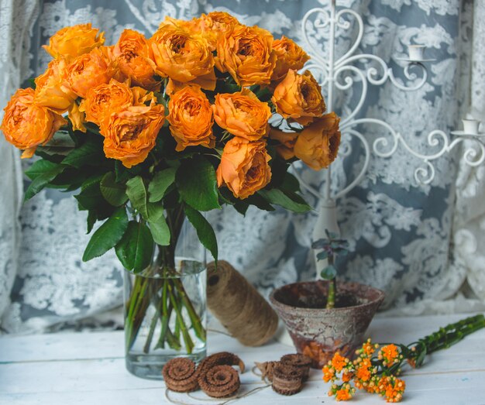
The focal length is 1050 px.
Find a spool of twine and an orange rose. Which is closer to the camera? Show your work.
Spool of twine: at (239, 305), depth ~ 161.1 cm
Orange rose: at (182, 56), depth ~ 132.5 cm
Compare the depths: 132.5 < 161.1
Answer: orange rose
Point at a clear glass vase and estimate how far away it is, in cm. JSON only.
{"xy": [166, 306], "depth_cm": 151.9}
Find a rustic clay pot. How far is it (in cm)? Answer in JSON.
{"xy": [324, 321], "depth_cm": 152.7}
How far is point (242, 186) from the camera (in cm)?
133.4
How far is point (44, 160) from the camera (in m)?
1.45
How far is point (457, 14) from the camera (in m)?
1.75
